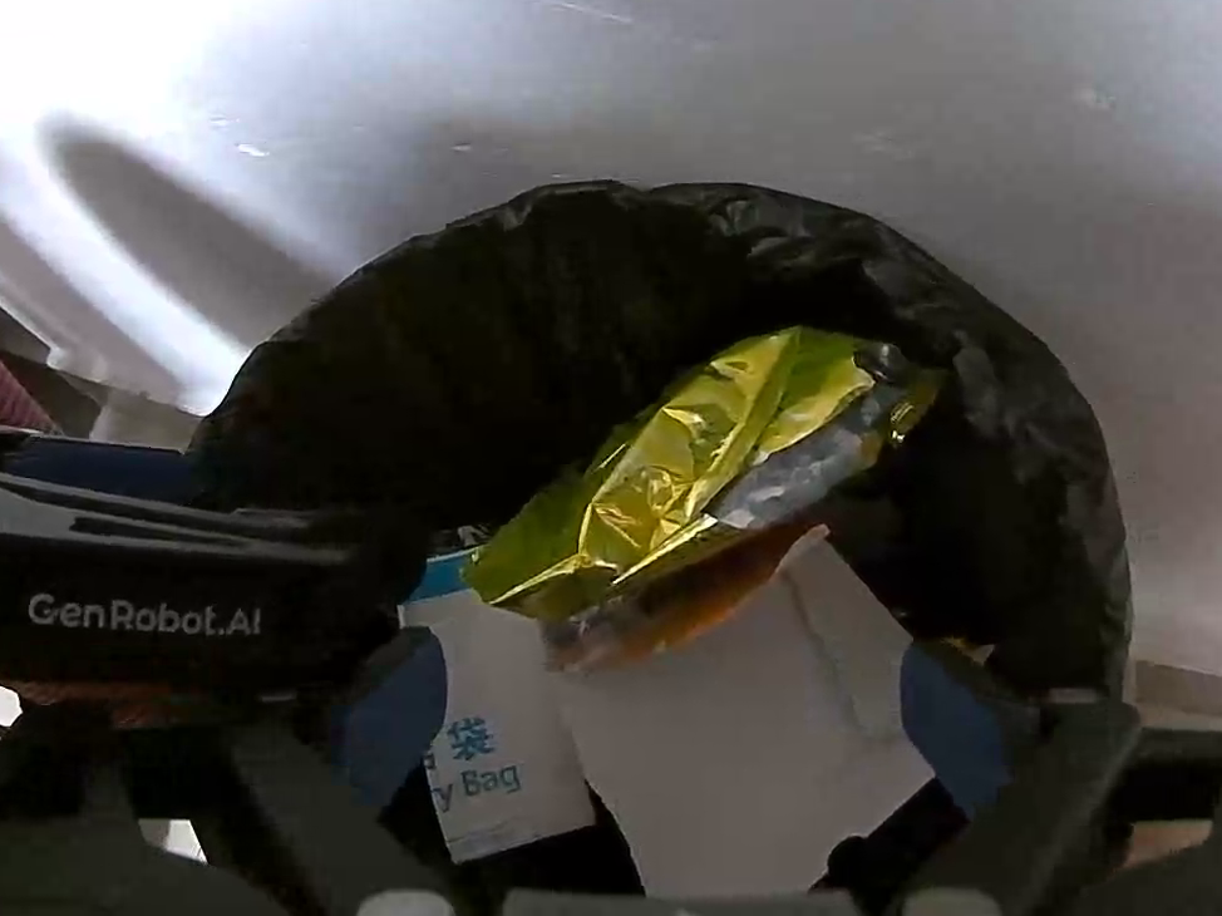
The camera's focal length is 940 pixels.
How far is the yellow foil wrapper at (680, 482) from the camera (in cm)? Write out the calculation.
Physical span ≈ 13.1 cm
Edge pixels: (517, 612), (859, 341)
Apparent span = √((859 − 517)² + (612 − 341)²) = 436 px
Distance = focal length × physical span / apparent span = 940 × 13.1 / 436 = 28.2 cm
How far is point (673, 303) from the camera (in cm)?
30.7
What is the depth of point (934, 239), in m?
0.265
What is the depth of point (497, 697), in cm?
34.3
